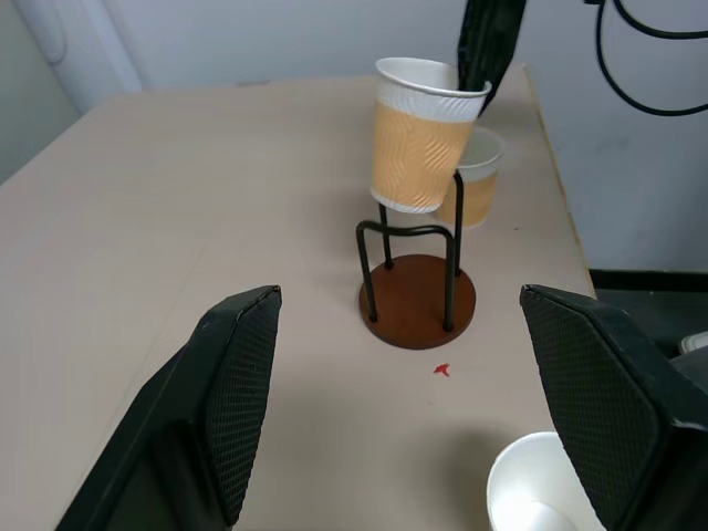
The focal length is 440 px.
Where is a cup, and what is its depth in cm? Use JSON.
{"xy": [426, 116], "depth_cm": 26.9}
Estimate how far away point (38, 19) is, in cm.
84.6
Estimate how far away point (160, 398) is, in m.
0.062
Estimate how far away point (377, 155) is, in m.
0.309
